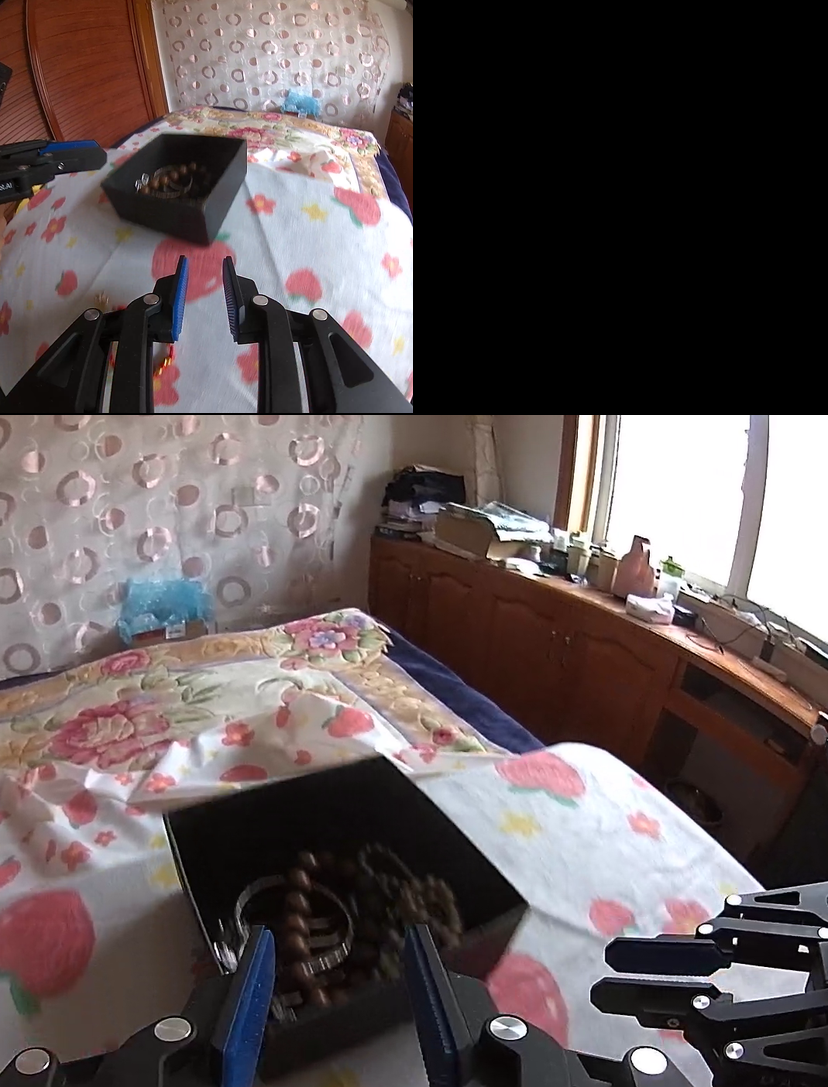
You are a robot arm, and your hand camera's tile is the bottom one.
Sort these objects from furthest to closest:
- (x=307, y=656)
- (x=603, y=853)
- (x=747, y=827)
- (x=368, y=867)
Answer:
1. (x=747, y=827)
2. (x=307, y=656)
3. (x=603, y=853)
4. (x=368, y=867)

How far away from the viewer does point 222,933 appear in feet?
0.652

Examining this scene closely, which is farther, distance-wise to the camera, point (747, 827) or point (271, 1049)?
point (747, 827)

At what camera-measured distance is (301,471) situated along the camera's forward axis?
174.8 centimetres

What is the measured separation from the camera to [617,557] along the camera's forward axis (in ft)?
4.910

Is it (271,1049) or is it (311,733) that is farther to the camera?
(311,733)

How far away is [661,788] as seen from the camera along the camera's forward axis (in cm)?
147.2

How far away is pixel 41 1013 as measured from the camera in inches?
5.92

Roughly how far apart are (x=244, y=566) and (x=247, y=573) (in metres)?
0.030

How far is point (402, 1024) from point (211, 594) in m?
2.006

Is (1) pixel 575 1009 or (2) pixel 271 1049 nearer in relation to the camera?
(2) pixel 271 1049

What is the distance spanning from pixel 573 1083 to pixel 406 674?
3.856ft

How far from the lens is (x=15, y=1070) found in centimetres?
4.3

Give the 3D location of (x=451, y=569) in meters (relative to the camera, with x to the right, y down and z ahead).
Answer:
(0.164, -0.721, 1.796)

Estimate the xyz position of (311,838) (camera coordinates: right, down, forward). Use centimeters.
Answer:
(-5.7, 4.9, 25.8)

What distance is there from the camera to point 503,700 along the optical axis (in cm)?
174.0

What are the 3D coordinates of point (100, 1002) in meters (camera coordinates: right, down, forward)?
(-0.148, 0.117, 0.167)

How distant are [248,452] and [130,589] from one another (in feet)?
2.434

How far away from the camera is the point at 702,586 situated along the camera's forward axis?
4.658 ft

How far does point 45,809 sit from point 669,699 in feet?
4.764

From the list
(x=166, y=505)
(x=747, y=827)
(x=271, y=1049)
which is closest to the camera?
(x=271, y=1049)

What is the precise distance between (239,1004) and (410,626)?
2.104m

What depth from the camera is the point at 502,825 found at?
0.328 metres
